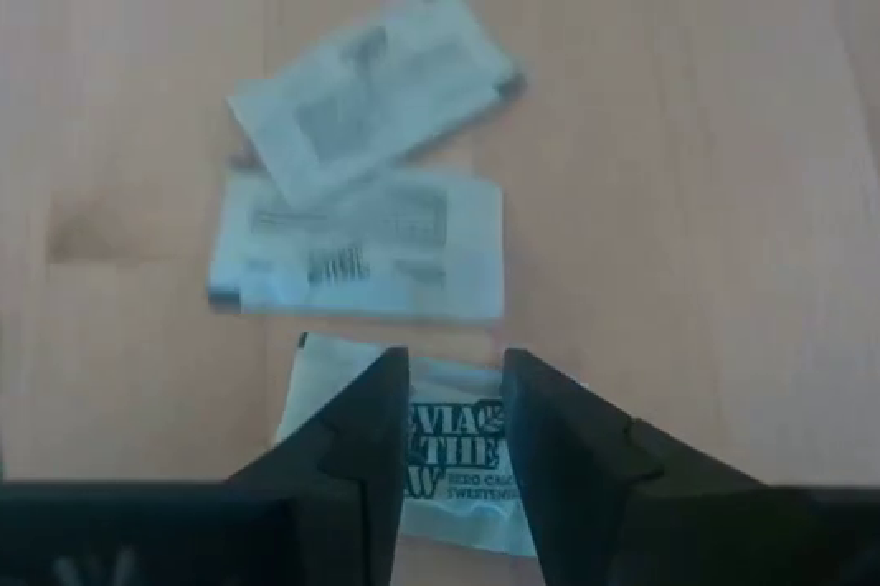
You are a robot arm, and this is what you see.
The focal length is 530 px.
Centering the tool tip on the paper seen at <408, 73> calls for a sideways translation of 0.01 metres to the left.
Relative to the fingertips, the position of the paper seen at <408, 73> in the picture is higher.
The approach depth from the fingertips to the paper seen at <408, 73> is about 0.04 metres.
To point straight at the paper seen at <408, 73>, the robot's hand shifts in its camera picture up.
